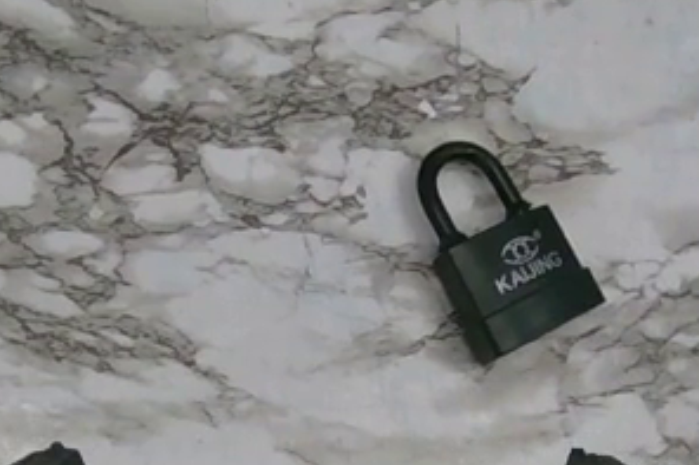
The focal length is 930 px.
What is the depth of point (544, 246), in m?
0.37
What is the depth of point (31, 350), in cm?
32.6
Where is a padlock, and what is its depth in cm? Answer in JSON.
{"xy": [515, 282], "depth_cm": 36.2}
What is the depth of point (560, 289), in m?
0.37
